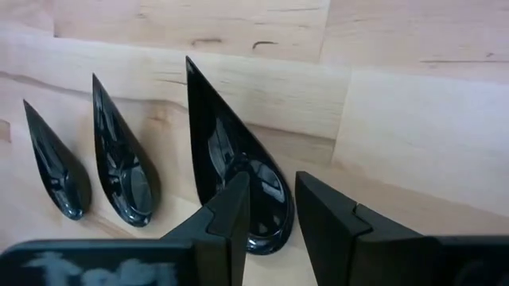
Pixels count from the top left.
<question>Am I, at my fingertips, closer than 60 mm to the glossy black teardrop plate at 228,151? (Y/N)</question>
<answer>Y</answer>
